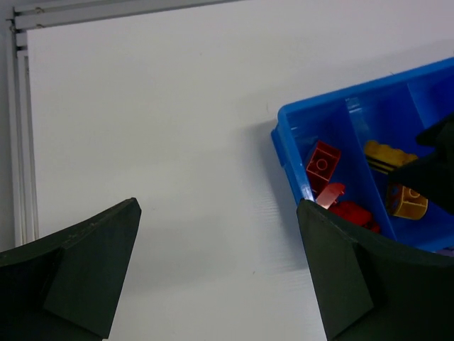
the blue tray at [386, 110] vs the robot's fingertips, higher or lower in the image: higher
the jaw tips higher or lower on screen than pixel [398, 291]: higher
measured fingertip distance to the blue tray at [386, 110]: 33.6 centimeters
